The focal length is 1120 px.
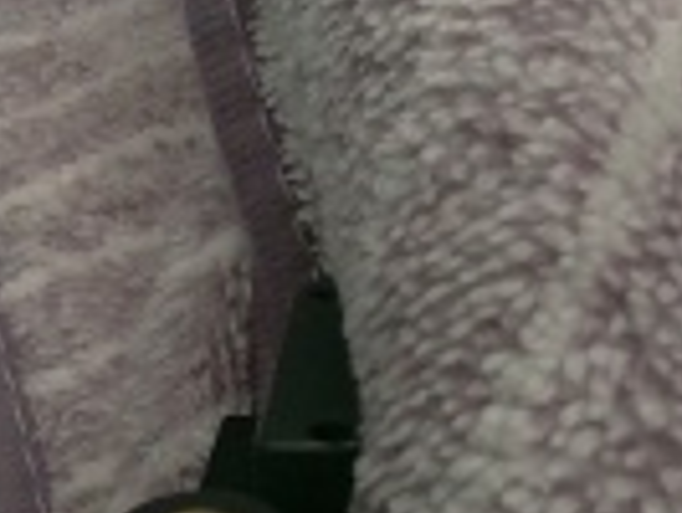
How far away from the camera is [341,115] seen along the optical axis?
0.08m

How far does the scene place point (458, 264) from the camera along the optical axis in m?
0.07

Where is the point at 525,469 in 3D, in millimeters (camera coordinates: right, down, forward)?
(11, 12, 64)

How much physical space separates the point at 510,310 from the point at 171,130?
0.266 feet

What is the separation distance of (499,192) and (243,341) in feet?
0.16

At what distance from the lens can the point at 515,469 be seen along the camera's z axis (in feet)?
0.21

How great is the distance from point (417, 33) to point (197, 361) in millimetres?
49

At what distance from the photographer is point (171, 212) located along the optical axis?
0.13 meters

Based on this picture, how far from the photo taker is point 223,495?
77 mm

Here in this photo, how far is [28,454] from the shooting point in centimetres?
11.4

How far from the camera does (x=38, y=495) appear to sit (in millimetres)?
111

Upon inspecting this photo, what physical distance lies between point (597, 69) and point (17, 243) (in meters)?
0.08

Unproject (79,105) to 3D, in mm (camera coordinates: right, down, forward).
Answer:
(-33, -19, 145)

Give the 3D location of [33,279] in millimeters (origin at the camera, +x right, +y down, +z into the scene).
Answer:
(-34, 3, 127)

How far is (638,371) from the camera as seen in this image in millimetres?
66

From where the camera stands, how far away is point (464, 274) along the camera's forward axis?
0.07 meters

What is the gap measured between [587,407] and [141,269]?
0.07 meters
